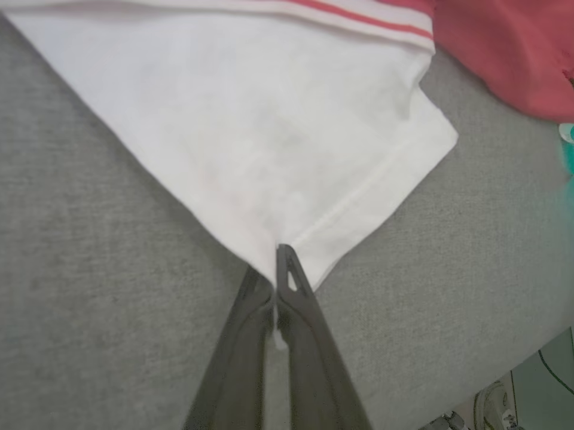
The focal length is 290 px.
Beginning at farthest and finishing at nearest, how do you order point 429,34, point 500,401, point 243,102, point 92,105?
point 500,401
point 429,34
point 243,102
point 92,105

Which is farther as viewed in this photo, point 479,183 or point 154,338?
point 479,183

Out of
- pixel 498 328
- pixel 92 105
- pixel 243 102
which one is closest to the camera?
pixel 92 105

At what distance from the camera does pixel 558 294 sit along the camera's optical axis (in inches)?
9.14

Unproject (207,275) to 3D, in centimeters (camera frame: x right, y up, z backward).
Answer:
(-2.6, -2.0, -9.3)

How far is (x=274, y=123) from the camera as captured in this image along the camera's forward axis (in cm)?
10.3

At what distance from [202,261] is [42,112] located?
60 mm

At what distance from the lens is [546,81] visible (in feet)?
0.624

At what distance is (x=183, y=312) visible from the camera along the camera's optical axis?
8.9 cm

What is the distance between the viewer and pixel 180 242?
0.294ft

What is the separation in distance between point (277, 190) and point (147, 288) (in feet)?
0.172

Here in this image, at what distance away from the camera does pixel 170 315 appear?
0.087 metres

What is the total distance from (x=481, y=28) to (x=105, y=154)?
0.178m

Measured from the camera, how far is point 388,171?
12.3cm

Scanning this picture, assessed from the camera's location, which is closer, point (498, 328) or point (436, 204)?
point (436, 204)

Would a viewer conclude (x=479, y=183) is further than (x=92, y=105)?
Yes

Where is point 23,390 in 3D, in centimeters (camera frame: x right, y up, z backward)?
(-6.9, -4.6, -6.8)

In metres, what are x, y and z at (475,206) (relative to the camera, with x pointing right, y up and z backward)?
(0.104, 0.005, -0.165)

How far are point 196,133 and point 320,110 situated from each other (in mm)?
47

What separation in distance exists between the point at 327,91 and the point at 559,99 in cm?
19.6

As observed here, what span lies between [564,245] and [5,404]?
341 millimetres

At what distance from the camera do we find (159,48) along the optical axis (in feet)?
0.288

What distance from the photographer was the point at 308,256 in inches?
4.20
